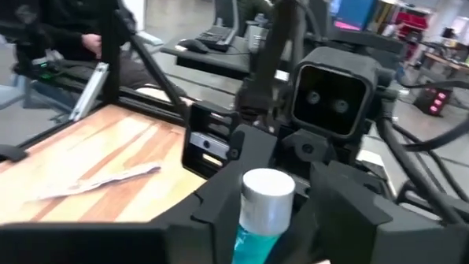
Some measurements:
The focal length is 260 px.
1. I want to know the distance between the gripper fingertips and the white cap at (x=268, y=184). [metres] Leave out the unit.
0.007
